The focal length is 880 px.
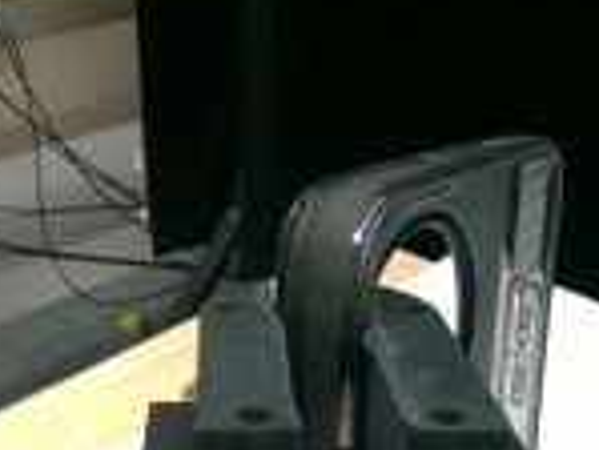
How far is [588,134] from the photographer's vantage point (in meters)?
1.203

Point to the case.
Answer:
(436, 251)

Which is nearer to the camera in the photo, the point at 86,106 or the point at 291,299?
the point at 291,299

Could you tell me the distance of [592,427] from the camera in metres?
0.510

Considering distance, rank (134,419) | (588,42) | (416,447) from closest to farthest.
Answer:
(416,447)
(134,419)
(588,42)

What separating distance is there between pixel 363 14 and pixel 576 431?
3.320 feet

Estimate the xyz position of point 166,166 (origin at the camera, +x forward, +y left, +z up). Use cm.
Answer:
(167.7, 25.6, 11.0)

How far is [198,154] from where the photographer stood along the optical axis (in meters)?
1.668

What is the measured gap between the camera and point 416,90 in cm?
138.5

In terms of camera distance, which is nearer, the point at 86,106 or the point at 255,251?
the point at 255,251

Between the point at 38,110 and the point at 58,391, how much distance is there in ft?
4.254

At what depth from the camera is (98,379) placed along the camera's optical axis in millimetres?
574

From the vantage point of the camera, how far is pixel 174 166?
1679 millimetres

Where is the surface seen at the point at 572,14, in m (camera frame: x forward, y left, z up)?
(1.168, -0.348, 0.268)

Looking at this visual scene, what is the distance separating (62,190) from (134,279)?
0.492 metres

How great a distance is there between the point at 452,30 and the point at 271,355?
4.155 ft

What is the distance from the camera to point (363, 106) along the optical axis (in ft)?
4.824

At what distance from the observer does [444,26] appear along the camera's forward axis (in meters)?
1.314
